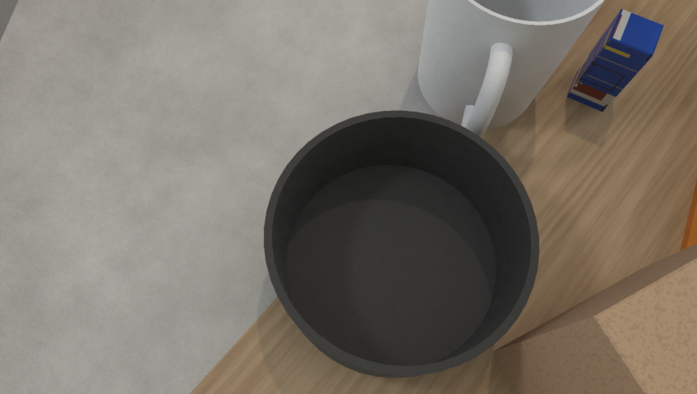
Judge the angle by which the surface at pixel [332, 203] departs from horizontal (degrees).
0

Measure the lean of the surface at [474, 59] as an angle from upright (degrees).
2

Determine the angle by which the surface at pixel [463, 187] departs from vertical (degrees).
2

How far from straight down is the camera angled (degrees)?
21

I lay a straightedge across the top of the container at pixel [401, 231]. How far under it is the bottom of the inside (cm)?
5.4

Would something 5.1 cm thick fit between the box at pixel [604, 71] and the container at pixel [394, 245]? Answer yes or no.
Yes.

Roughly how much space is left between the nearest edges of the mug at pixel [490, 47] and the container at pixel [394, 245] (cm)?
0.4

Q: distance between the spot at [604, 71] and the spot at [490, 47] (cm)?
9.4

